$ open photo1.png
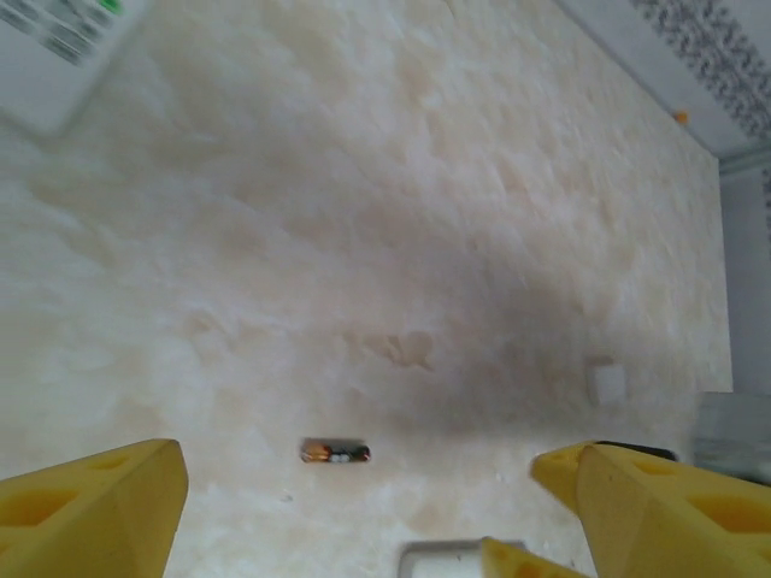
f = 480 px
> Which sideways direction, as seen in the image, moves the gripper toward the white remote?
left
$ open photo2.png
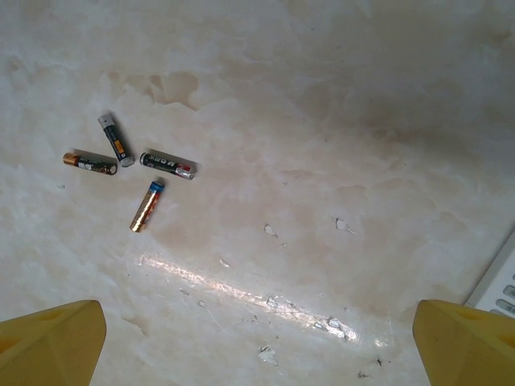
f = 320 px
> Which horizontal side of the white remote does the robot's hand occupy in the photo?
left
